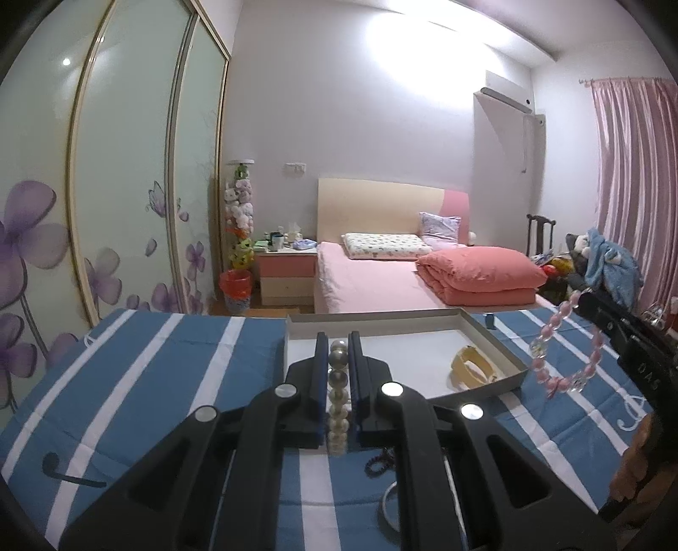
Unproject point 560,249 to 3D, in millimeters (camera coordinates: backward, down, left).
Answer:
(-2043, -288, -2410)

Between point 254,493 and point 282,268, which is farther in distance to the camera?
point 282,268

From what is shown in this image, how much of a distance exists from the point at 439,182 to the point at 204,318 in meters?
2.38

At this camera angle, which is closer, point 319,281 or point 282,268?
point 319,281

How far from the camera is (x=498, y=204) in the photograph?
7.788 feet

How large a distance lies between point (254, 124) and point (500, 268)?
213.2 centimetres

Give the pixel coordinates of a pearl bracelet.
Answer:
(337, 402)

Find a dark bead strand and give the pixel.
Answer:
[379,461]

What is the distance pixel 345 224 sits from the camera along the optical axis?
2193mm

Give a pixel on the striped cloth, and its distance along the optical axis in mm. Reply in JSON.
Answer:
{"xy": [160, 365], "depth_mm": 299}

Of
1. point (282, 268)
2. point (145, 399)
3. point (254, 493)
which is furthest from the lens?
point (282, 268)

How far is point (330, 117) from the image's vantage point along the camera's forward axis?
1947 mm

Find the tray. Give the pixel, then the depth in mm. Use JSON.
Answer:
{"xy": [487, 335], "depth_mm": 375}

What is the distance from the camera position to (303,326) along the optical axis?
0.41 metres

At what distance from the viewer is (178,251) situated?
1.34m

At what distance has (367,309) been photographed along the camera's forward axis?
1.18 m

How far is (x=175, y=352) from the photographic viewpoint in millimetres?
333

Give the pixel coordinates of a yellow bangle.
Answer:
[472, 366]

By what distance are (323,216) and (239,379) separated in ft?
6.42

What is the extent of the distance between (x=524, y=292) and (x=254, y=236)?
2.10m

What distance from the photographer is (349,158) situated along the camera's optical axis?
2.09m

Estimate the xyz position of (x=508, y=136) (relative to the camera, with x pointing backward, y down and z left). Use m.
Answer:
(-2.143, -1.573, -1.912)
